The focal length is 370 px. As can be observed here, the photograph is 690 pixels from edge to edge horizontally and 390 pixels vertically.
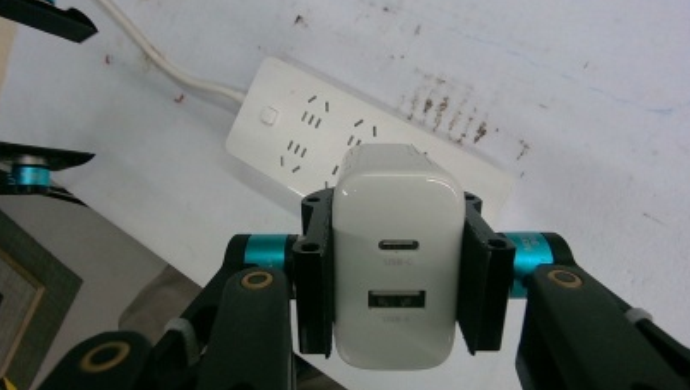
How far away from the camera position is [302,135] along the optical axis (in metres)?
0.291

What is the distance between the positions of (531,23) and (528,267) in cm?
25.4

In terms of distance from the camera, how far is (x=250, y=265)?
86 millimetres

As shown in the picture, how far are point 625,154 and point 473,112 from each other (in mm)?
108

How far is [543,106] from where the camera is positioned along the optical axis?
269 millimetres

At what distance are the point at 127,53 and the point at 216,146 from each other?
139 millimetres

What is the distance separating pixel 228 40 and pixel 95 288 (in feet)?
4.092

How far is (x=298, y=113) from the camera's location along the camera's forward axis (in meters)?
0.291

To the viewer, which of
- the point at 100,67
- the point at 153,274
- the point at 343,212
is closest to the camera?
the point at 343,212

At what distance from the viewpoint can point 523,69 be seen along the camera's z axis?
0.273 meters

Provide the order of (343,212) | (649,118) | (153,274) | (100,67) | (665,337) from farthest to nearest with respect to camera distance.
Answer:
1. (153,274)
2. (100,67)
3. (649,118)
4. (343,212)
5. (665,337)

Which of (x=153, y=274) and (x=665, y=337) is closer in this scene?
(x=665, y=337)

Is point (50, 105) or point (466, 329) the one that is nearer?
point (466, 329)

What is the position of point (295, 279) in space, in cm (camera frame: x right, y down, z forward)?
(-1.1, 1.8, 8.1)

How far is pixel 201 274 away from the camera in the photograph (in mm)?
353

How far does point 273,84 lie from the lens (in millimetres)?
296

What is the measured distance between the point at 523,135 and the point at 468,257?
0.727 feet

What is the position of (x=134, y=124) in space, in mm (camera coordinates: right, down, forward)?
(-209, -71, 370)

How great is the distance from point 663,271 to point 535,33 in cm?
18.9

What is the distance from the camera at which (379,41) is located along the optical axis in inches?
11.87

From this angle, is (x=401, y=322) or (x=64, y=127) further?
(x=64, y=127)

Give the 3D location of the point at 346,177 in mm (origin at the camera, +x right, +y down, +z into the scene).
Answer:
(0, -4, 86)

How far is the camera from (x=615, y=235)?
0.258 metres
